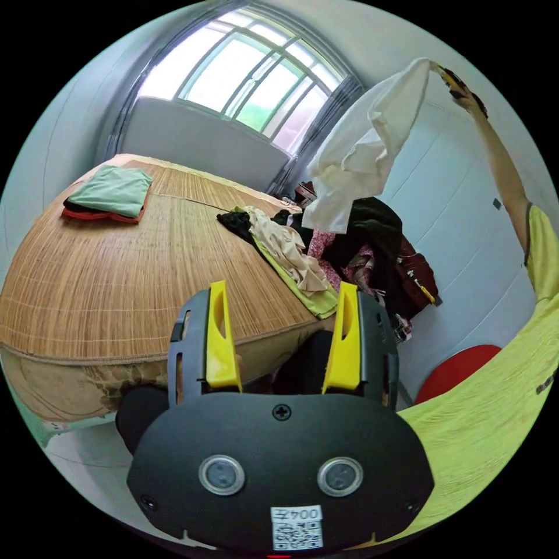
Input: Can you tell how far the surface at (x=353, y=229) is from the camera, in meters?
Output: 0.890m, roughly.
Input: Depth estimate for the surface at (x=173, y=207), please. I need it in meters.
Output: It's roughly 0.623m from the lens.
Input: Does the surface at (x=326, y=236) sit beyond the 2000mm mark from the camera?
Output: no
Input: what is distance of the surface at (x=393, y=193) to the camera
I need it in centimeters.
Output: The camera is 157.0cm from the surface at (x=393, y=193).
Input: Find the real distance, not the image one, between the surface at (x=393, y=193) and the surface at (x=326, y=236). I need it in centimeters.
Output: Around 155.0cm.
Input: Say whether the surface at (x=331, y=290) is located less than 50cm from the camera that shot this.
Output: no
